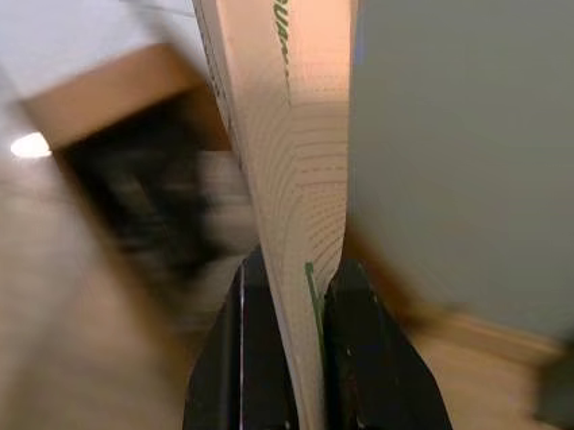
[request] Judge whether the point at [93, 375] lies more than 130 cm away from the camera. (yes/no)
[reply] no
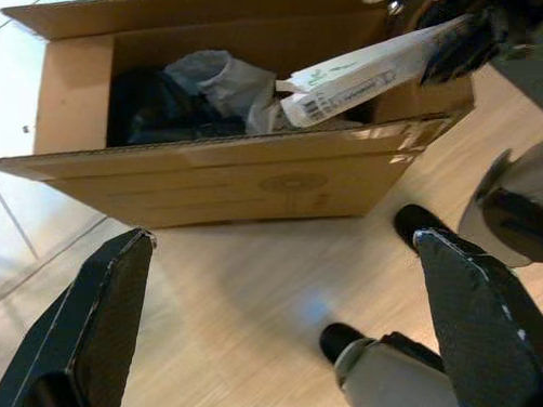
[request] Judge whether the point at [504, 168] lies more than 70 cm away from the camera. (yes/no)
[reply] no
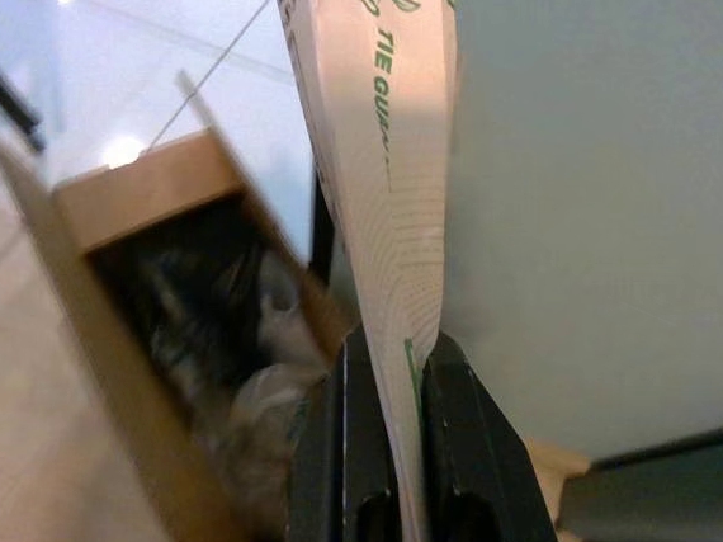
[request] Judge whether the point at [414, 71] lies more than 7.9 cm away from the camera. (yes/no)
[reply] yes
